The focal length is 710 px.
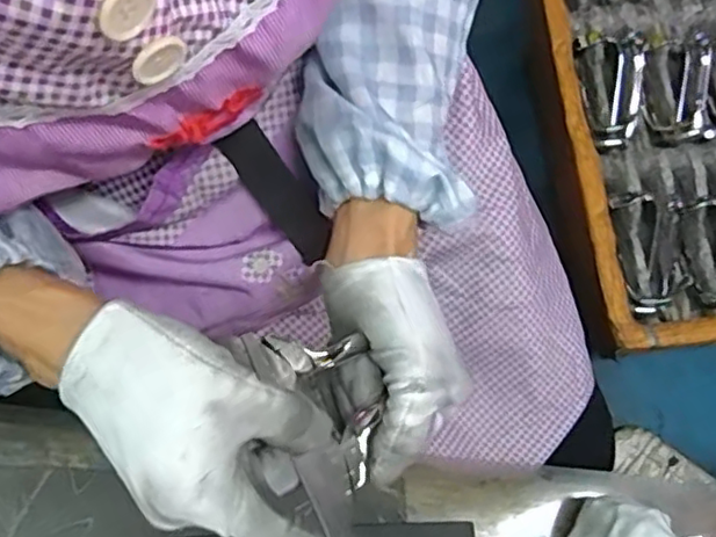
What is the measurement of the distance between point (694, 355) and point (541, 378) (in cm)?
84.1

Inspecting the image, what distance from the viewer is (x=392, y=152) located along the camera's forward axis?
13.09 inches

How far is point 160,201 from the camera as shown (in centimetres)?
37.1

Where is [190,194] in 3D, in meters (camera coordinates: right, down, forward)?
(-0.088, -0.039, 0.382)

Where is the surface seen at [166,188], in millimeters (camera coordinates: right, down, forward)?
(-98, -41, 372)

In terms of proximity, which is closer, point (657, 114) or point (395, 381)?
point (395, 381)

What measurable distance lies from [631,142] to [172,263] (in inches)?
21.33

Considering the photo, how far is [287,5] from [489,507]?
292 mm

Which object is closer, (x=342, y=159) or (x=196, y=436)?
(x=196, y=436)

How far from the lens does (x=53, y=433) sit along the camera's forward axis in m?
0.421

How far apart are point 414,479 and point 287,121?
217mm

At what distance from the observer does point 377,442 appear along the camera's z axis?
0.312 m

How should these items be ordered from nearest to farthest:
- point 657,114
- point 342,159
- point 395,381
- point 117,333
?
point 117,333
point 395,381
point 342,159
point 657,114

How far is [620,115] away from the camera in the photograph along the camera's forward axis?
762 millimetres

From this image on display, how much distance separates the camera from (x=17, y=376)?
0.316 metres

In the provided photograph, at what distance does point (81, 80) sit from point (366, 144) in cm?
13.5

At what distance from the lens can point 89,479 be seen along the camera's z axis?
1.360ft

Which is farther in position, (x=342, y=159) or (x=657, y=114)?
(x=657, y=114)

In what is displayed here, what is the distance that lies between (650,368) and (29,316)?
1.159 m

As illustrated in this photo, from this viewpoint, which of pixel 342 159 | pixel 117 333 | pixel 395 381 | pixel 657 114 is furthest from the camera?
pixel 657 114

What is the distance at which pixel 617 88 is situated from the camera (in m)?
0.766

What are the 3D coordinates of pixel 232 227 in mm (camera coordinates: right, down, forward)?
(-71, -23, 410)

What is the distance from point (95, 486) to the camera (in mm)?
414
